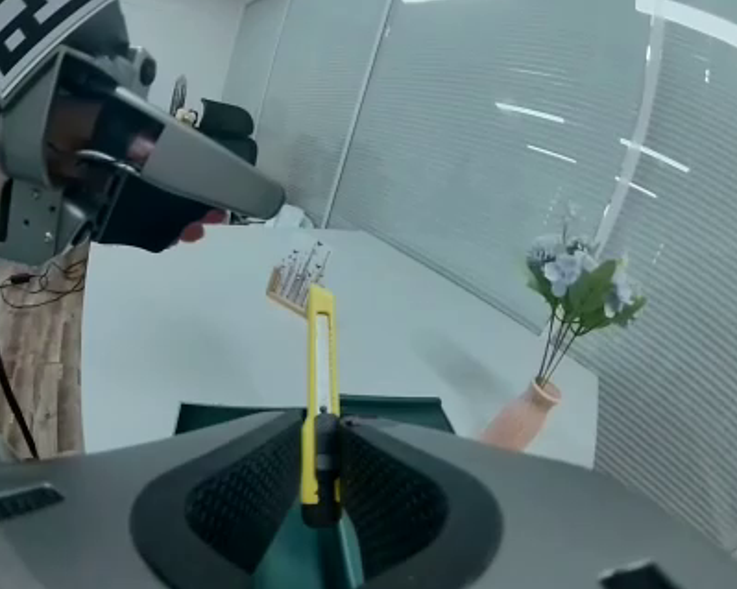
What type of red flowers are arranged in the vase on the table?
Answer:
The flowers are pale blue, not red.
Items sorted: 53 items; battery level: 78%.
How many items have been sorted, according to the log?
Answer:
According to the log, 53 items have been sorted.
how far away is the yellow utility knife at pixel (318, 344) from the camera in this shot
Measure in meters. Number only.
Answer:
0.127
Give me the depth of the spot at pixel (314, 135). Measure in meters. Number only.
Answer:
1.434
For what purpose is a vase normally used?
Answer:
A vase is normally used to hold and display flowers.
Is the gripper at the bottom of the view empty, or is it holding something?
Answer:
The gripper is holding an object between its fingers.
